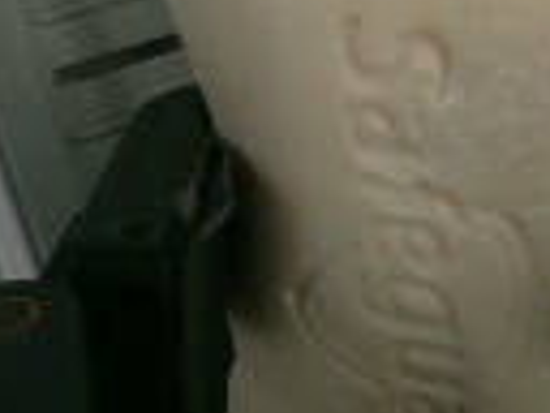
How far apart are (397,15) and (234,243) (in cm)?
2.9

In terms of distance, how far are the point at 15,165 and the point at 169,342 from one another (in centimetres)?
4.2

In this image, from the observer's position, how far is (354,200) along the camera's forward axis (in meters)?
0.082

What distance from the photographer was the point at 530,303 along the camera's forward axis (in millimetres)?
86

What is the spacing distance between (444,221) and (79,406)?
0.035 m

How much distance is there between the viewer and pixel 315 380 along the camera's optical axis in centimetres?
9.2

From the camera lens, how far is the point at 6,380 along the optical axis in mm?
65

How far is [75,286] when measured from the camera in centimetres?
7.4

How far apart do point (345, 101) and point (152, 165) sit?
0.018 meters

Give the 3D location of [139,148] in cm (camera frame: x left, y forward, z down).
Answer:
(1.2, 8.7, -0.6)

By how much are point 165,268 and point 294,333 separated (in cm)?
2.2

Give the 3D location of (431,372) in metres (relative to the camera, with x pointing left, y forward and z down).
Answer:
(-0.015, 0.089, 0.015)

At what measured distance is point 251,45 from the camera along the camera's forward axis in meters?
0.079

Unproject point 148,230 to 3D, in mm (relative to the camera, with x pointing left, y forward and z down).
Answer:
(10, 75, 2)

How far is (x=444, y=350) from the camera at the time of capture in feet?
0.287

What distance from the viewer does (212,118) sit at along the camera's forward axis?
0.294 ft

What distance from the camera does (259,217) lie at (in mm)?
88
